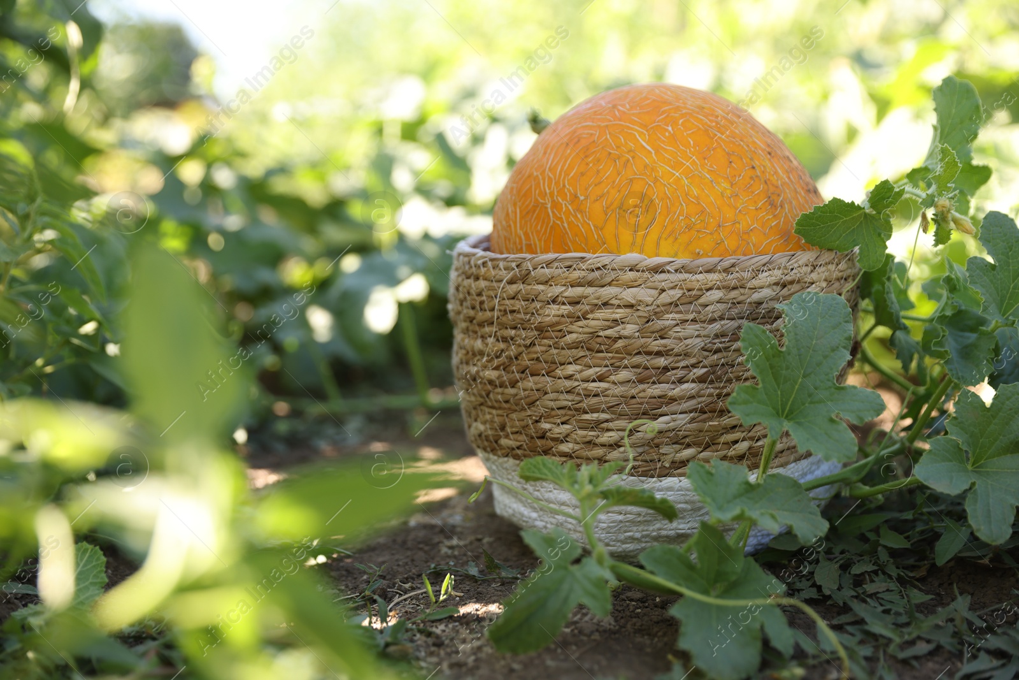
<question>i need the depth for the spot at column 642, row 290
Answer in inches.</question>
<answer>Somewhere near 20.5 inches.</answer>
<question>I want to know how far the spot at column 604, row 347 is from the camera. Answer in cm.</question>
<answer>It's about 53.2 centimetres away.</answer>
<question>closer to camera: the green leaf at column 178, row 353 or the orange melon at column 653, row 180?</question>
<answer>It looks like the green leaf is nearer.</answer>
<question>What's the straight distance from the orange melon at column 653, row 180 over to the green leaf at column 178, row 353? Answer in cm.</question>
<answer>Best guess: 33.2 centimetres.</answer>
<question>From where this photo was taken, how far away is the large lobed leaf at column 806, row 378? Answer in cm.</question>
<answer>Roughly 50.1 centimetres from the viewpoint.</answer>
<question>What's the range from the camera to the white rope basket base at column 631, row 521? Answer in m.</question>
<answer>Maybe 0.546 metres.</answer>
